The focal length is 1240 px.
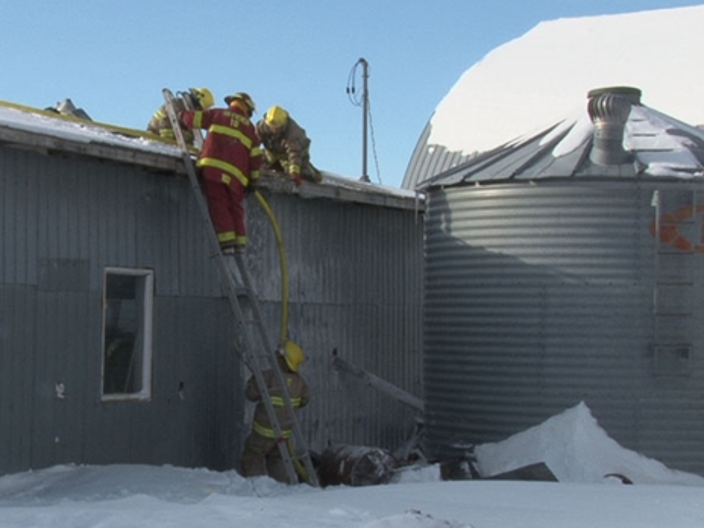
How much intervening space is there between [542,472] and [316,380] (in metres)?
3.43

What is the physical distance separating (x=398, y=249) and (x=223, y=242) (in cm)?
460

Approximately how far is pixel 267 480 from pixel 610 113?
5563 mm

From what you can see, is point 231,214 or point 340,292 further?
point 340,292

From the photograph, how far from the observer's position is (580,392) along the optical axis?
43.3ft

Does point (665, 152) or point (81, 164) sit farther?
point (665, 152)

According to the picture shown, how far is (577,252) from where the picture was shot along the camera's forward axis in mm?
13282

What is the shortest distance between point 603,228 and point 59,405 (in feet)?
19.4

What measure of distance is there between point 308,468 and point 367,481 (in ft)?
2.77

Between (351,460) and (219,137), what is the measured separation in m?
3.60

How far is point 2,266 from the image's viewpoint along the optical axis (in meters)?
10.8

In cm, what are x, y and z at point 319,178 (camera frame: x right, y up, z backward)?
(-38, 100, -1447)

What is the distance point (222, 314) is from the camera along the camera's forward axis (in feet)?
43.7

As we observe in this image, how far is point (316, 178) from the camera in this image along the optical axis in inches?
568

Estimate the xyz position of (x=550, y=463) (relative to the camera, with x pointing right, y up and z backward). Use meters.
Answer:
(2.06, -2.08, -12.88)

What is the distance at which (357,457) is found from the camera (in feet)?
42.2

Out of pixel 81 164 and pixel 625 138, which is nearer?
pixel 81 164

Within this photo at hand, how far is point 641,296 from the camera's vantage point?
517 inches

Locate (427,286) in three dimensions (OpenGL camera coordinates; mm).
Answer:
(899, -263, -14815)

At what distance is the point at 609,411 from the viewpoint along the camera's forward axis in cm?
1313

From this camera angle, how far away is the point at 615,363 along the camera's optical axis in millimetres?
13139
